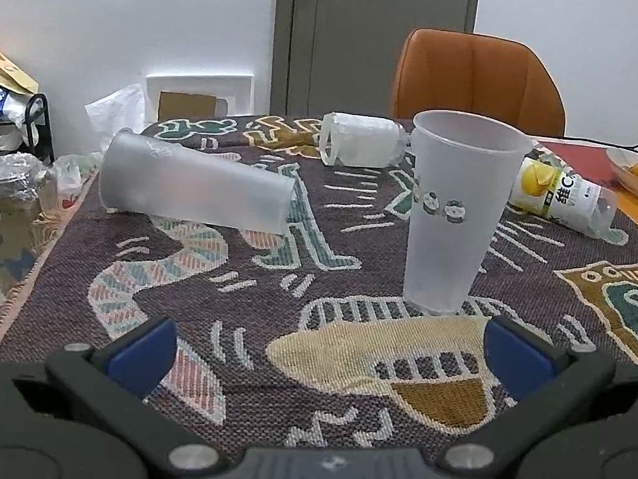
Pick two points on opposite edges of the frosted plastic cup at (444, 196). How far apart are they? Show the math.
Physical size ≈ 15.1 cm
Edge pixels: (403, 293), (480, 116)
Size in pixels = √((480 - 403)² + (293 - 116)²) = 193 px
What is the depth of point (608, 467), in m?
0.050
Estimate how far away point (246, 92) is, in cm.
185.4
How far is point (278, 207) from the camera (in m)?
0.429
